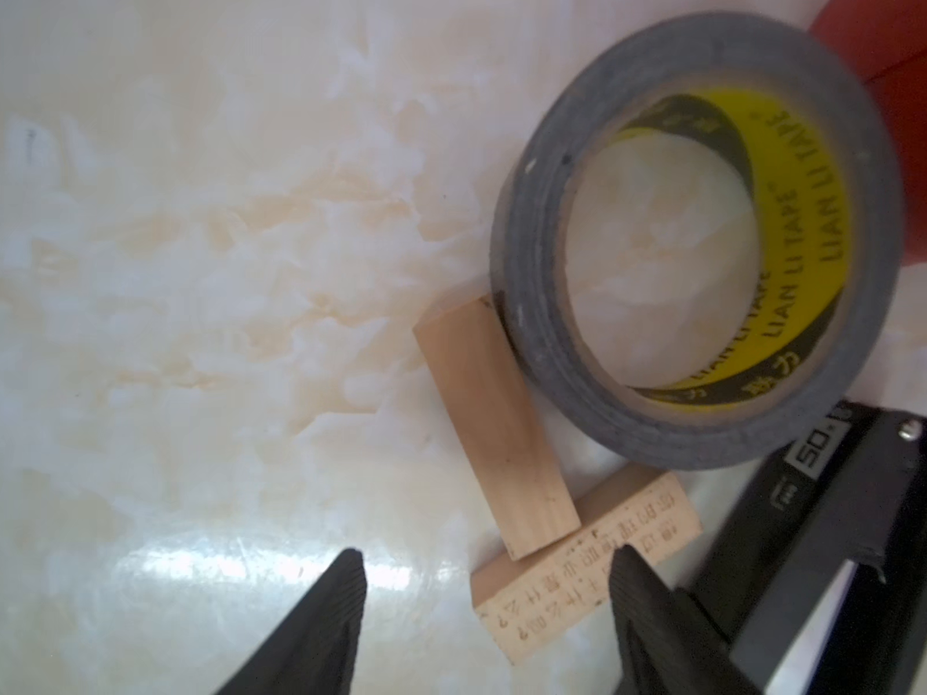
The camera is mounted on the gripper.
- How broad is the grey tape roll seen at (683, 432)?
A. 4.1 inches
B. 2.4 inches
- A.
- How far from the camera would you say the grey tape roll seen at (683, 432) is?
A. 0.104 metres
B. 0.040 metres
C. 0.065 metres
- A.
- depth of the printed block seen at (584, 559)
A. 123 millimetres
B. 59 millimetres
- A.
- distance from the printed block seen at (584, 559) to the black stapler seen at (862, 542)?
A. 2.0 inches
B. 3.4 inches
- B.
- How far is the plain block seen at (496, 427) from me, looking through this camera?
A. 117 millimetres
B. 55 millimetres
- A.
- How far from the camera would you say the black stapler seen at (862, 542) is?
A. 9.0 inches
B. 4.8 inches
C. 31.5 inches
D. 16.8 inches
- B.
